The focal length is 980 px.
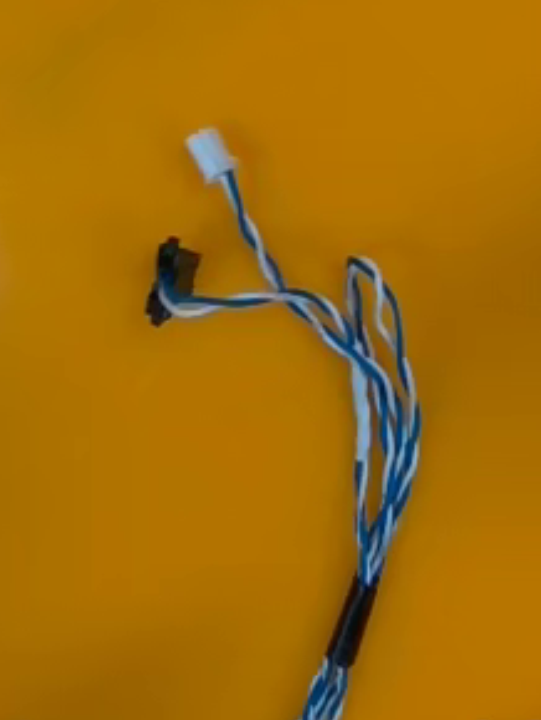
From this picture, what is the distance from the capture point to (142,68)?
159 millimetres

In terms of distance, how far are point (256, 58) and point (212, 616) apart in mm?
107

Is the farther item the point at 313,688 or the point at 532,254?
the point at 313,688

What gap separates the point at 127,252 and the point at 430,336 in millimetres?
55

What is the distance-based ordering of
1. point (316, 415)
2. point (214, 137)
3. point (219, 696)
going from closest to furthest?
point (214, 137) < point (316, 415) < point (219, 696)

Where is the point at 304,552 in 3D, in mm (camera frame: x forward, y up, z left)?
(190, -36, -6)

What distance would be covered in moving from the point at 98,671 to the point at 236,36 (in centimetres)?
12.6

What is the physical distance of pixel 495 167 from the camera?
6.46 inches

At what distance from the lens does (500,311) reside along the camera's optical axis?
0.173 metres

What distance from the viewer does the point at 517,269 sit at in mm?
170

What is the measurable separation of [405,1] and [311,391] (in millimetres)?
69

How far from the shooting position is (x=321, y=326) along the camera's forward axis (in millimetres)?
171

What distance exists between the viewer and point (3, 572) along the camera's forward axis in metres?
0.193

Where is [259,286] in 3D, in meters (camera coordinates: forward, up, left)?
(0.172, 0.013, 0.002)

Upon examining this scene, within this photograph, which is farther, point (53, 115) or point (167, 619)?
point (167, 619)

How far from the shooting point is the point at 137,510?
0.616 feet

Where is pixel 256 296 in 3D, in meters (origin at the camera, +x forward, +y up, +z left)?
(0.171, 0.011, 0.002)

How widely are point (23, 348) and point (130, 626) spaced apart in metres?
0.060

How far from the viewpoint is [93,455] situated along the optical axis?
184 millimetres

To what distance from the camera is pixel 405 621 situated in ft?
0.642

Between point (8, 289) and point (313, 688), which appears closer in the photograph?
point (8, 289)

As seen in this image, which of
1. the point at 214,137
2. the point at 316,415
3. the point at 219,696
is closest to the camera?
the point at 214,137

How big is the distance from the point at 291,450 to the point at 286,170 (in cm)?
5.2
